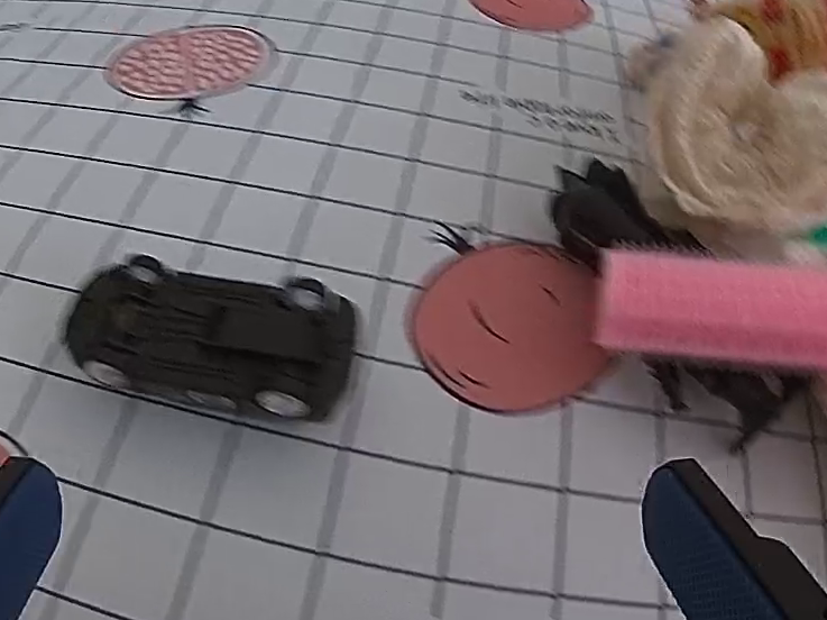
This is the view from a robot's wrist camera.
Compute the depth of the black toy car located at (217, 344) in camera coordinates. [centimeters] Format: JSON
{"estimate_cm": 15.6}
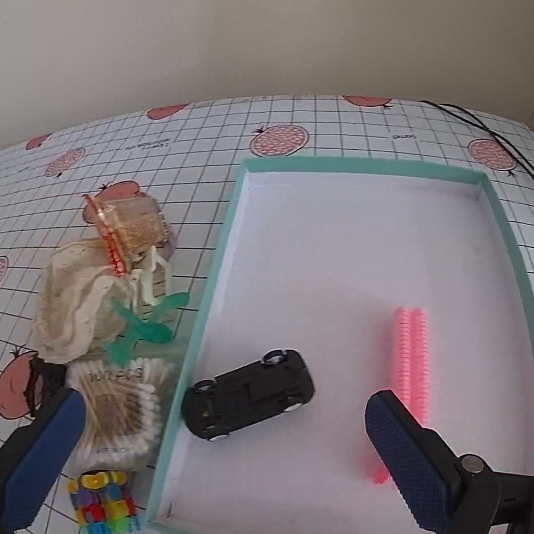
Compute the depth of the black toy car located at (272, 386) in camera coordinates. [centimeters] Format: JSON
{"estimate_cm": 17.3}
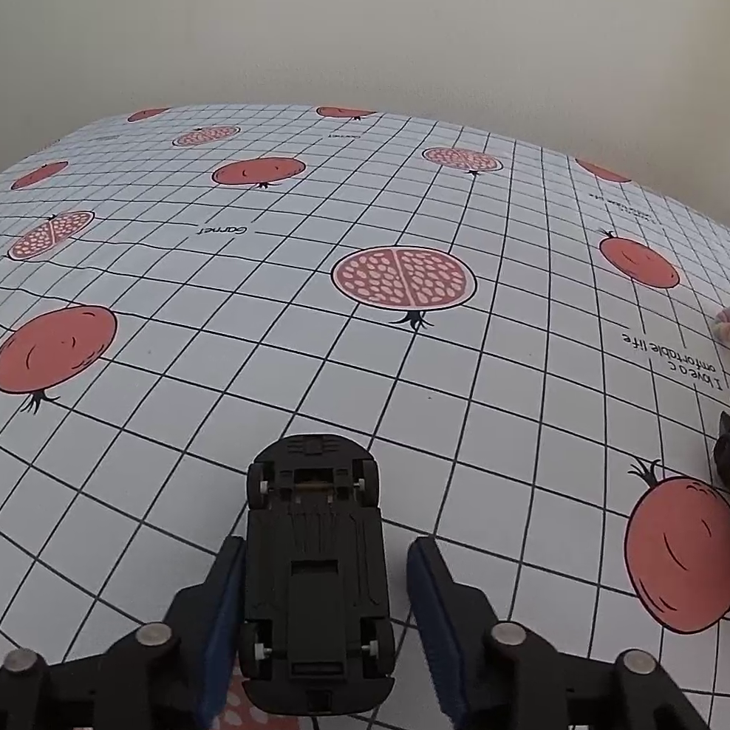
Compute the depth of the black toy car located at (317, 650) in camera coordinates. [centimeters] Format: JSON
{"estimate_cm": 8.6}
